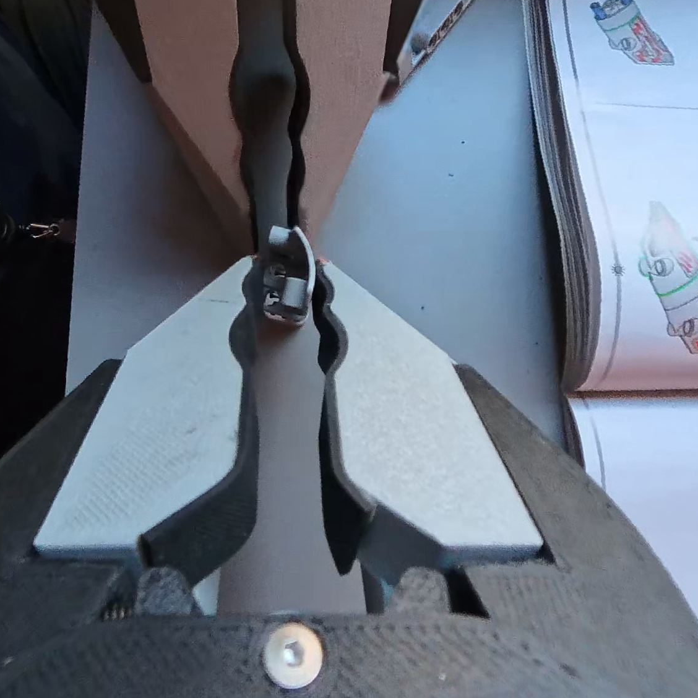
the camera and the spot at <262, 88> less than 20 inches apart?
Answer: yes
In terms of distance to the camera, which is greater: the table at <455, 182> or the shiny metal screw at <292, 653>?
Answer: the table
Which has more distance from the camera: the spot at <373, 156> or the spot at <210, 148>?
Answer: the spot at <373, 156>
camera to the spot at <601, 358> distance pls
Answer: 6.5 inches
